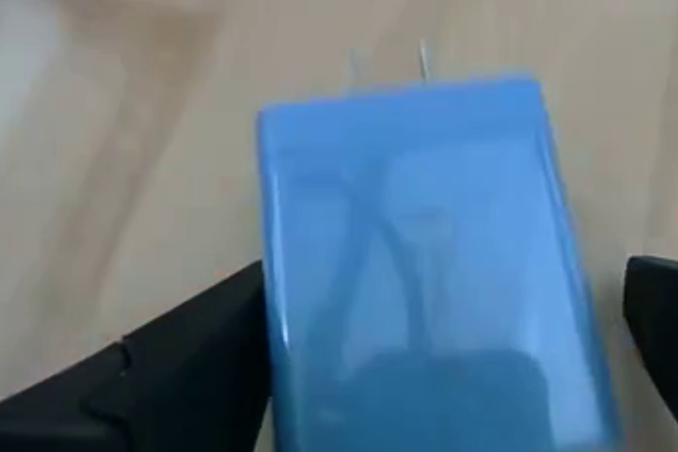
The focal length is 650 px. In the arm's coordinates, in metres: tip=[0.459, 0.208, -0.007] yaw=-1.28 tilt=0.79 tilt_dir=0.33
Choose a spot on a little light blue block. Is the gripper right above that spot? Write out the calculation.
Little light blue block: pixel (441, 363)
Where the gripper would land: (464, 289)
Error right in the image ≈ -0.005 m
Error up in the image ≈ -0.016 m
Image right, in the arm's axes = (cos(yaw), sin(yaw)) = (cos(-1.28), sin(-1.28)) = (0.287, -0.958)
Image up, in the arm's axes = (-sin(yaw), cos(yaw)) = (0.958, 0.287)
Move = error right × image right + error up × image up = -0.005 × (0.287, -0.958) + (-0.016) × (0.958, 0.287) = (-0.017, 0.000) m
New position = tip + move = (0.459, 0.208) + (-0.017, 0.000) = (0.442, 0.208) m
Length of the move = √((-0.017)² + 0.000²) = 0.017 m
Lined up (within 0.02 m)? 0.017 < 0.02, so yes
